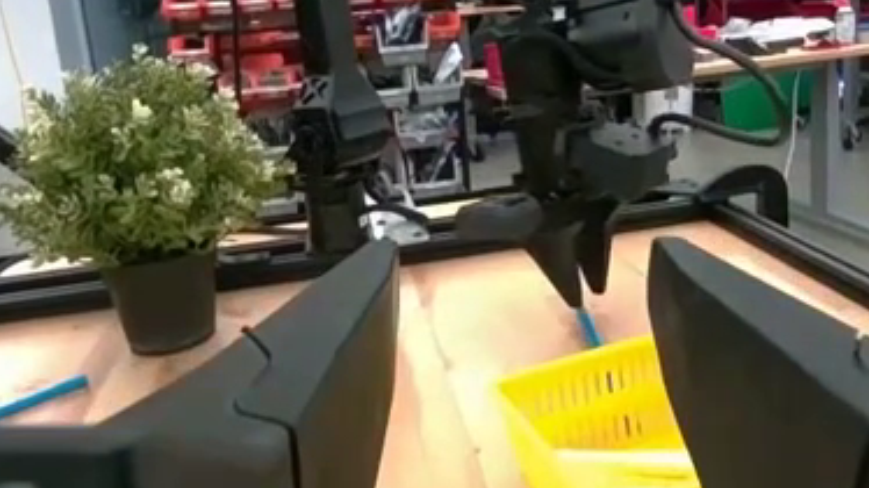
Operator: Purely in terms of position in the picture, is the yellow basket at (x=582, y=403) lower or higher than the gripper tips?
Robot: lower
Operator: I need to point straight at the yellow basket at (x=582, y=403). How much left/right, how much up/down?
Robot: right: 5.7 cm, down: 20.6 cm
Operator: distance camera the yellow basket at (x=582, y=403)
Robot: 38.4 cm
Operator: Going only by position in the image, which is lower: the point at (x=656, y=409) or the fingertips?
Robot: the point at (x=656, y=409)
